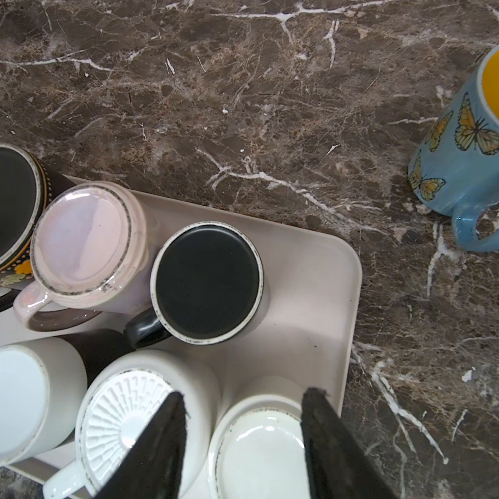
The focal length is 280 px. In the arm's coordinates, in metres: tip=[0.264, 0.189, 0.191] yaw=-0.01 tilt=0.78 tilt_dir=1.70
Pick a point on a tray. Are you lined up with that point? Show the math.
Tray: pixel (299, 345)
Where the gripper would land if lowered vertically: (268, 361)
Gap right in the image ≈ 0.030 m
Gap up in the image ≈ 0.013 m
Image right, in the arm's axes = (cos(yaw), sin(yaw)) = (cos(-0.01), sin(-0.01)) = (1.000, -0.010)
Image up, in the arm's axes = (-sin(yaw), cos(yaw)) = (0.010, 1.000)
Move = gap right × image right + gap up × image up = 0.030 × (1.000, -0.010) + 0.013 × (0.010, 1.000) = (0.030, 0.013) m
Goal = tip + move = (0.264, 0.189) + (0.030, 0.013) = (0.294, 0.202) m
Length of the move = √(0.030² + 0.013²) = 0.033 m
Lined up (within 0.02 m)? 0.033 ≥ 0.02, so no
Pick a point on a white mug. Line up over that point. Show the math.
White mug: pixel (22, 394)
Where the gripper would land if lowered vertically: (268, 361)
Gap right in the image ≈ -0.154 m
Gap up in the image ≈ -0.013 m
Image right, in the arm's axes = (cos(yaw), sin(yaw)) = (cos(-0.01), sin(-0.01)) = (1.000, -0.010)
Image up, in the arm's axes = (-sin(yaw), cos(yaw)) = (0.010, 1.000)
Move = gap right × image right + gap up × image up = -0.154 × (1.000, -0.010) + (-0.013) × (0.010, 1.000) = (-0.154, -0.011) m
Goal = tip + move = (0.264, 0.189) + (-0.154, -0.011) = (0.110, 0.178) m
Length of the move = √((-0.154)² + (-0.011)²) = 0.154 m
Lined up before the move (within 0.02 m)? 0.154 ≥ 0.02, so no
